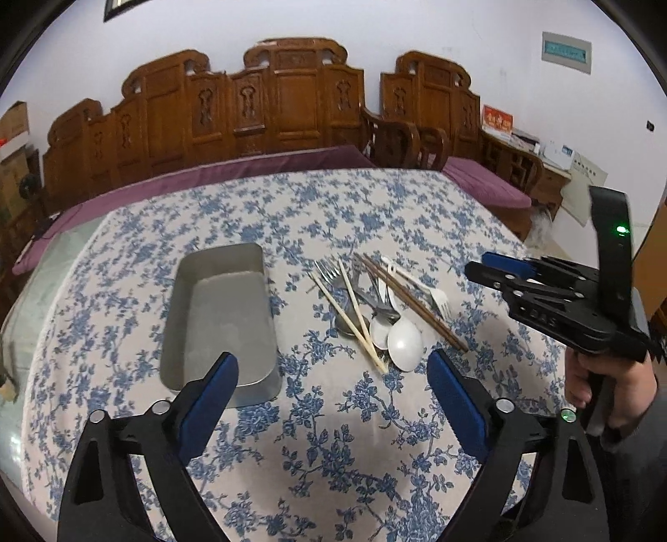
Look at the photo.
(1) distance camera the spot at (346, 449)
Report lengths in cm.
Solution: 21.0 centimeters
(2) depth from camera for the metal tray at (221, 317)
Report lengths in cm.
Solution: 31.2 centimeters
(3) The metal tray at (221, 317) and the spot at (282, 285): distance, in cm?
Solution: 9.8 centimeters
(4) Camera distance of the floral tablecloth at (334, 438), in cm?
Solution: 21.8 centimeters
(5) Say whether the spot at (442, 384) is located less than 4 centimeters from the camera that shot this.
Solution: no
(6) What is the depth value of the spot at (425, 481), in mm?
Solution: 182 millimeters
